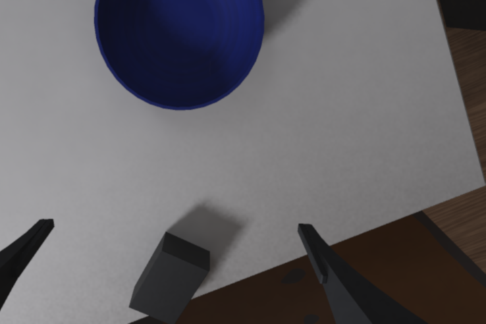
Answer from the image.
How far are you from the box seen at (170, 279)? Measure from the fingertips. Answer in a sentence. -> The straight-line distance between the gripper tips and the box is 28.0 cm.
Fingertips: closer than 20 cm to the bowl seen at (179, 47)? Return a boolean. -> false
In gripper-forward terms, how far away is point (225, 57) from the tips? Answer in a sentence. -> Depth-wise, along the approach, point (225, 57) lies in front of the fingers by 22.0 cm.
side-to-side offset of point (389, 219) from fingertips
Answer in a sentence. -> The lateral move that lines the hand up with point (389, 219) is 22.2 cm to the right.
quick check: point (225, 57) left or right of the tool tip
Answer in a sentence. -> From the hand's current position, point (225, 57) is to the right.
